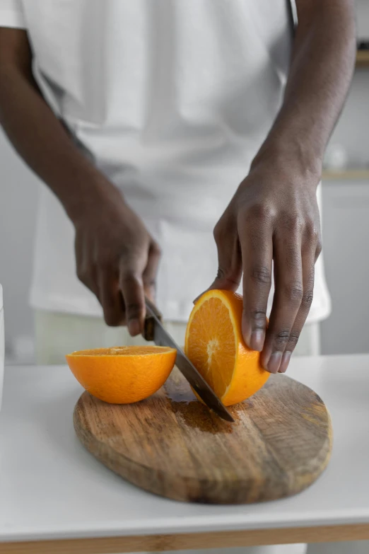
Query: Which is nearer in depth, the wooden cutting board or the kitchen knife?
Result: wooden cutting board
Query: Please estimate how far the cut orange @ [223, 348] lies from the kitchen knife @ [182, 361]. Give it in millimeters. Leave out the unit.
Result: 53
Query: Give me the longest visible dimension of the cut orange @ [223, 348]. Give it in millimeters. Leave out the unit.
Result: 80
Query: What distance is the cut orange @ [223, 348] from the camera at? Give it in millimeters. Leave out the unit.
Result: 625
